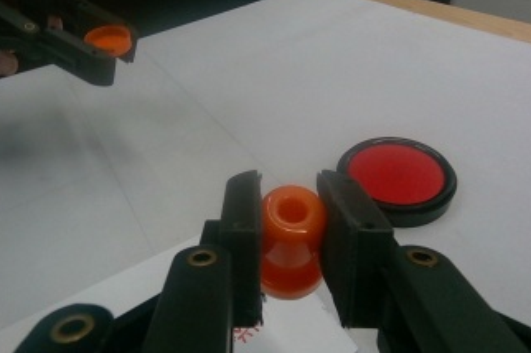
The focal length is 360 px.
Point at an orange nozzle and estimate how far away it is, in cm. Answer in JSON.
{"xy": [109, 37], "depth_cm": 22.3}
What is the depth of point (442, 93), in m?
0.297
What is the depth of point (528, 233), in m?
0.189
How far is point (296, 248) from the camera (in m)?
0.085
